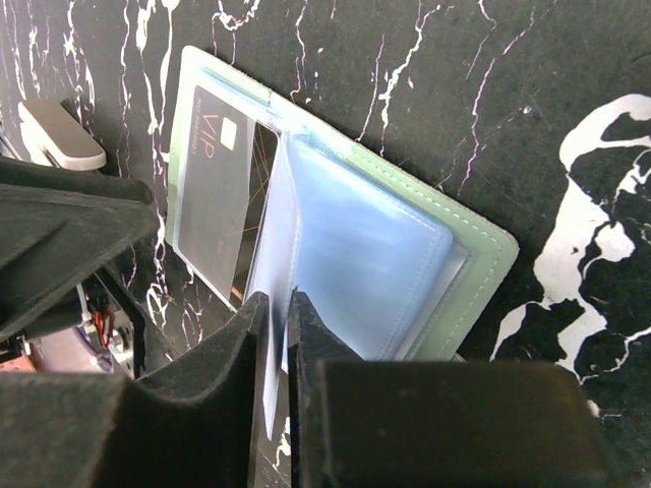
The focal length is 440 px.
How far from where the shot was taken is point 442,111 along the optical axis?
12.1 cm

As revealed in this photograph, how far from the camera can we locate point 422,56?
4.79 inches

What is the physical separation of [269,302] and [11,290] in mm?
110

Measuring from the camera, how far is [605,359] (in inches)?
4.25

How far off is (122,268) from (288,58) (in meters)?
0.233

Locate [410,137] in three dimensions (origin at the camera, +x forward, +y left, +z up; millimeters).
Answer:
(130, -24, 31)

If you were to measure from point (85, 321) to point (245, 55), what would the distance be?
11.89 inches

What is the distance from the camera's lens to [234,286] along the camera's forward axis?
198 millimetres

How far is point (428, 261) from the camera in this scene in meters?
0.126

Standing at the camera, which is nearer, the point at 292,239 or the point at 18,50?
the point at 292,239

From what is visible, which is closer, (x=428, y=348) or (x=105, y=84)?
(x=428, y=348)

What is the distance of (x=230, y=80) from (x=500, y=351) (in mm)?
138

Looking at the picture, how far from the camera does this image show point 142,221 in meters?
0.186

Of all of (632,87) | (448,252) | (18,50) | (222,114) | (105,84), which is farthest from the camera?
(18,50)

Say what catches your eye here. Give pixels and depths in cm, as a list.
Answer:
- card holder (477, 264): 12.0 cm

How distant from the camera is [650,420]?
10.5 centimetres

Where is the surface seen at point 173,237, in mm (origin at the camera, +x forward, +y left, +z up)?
(226, 80, 3)

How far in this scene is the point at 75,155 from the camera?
0.275 meters
